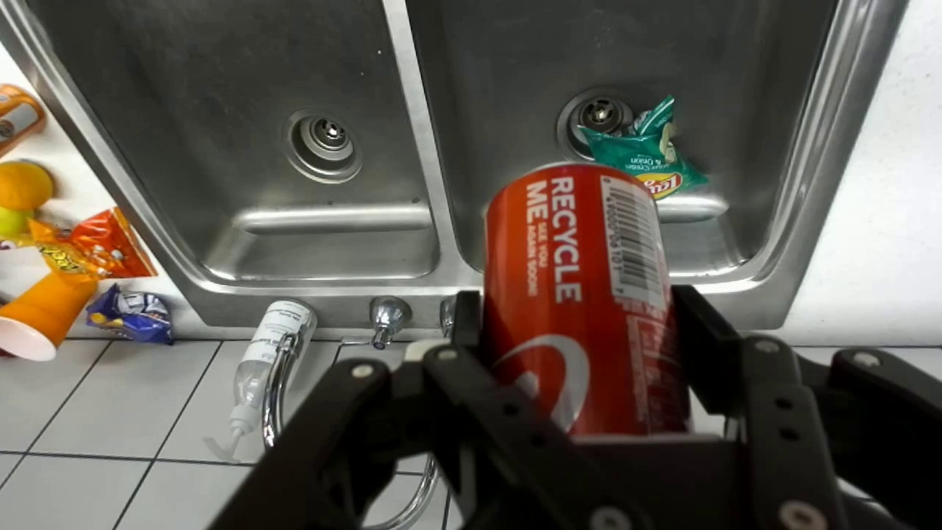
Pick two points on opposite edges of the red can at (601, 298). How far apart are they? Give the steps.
Actual size ≈ 5.1 cm
Endpoints: (484, 309), (670, 293)
Apparent size = √((670 − 484)² + (309 − 293)²) = 187 px
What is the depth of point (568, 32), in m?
0.598
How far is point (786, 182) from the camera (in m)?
0.558
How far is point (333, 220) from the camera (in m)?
0.797
